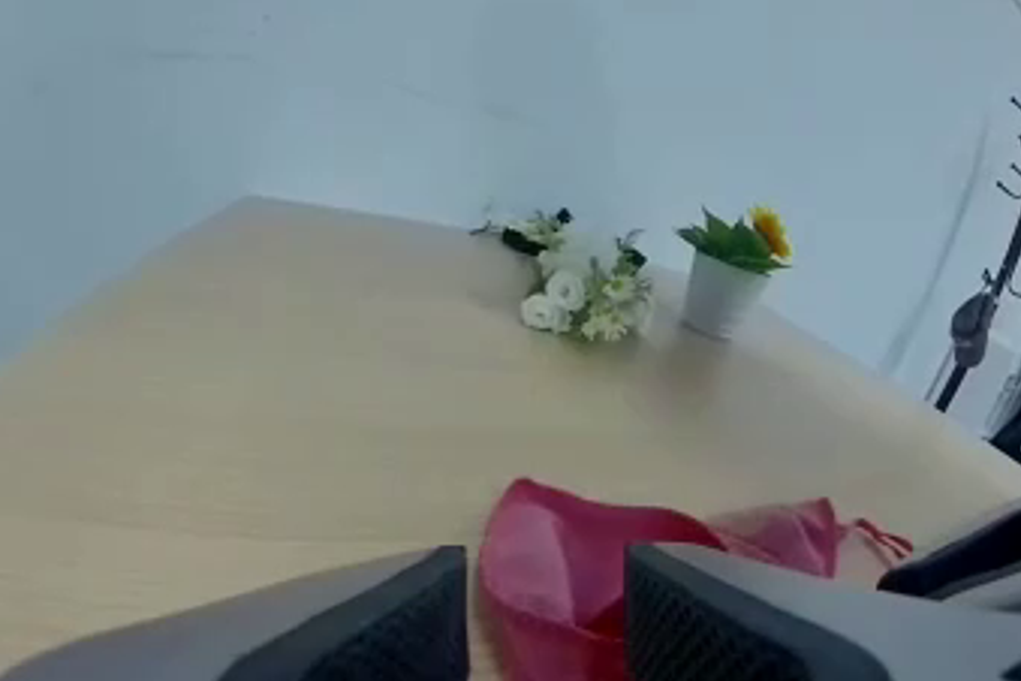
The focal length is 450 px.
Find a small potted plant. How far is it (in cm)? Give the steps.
Position in the image: (739, 257)
Edges: (691, 276), (778, 270)
Apparent span = √((778 − 691)² + (276 − 270)²) = 87 px
Real span ≈ 10.9 cm
Depth = focal length × real span ÷ apparent span = 450 × 10.9 ÷ 87 = 56.4 cm
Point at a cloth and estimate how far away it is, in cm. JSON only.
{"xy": [549, 549], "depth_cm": 17.7}
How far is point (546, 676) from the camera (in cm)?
12.9
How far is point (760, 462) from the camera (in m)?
0.306
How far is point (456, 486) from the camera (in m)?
0.213
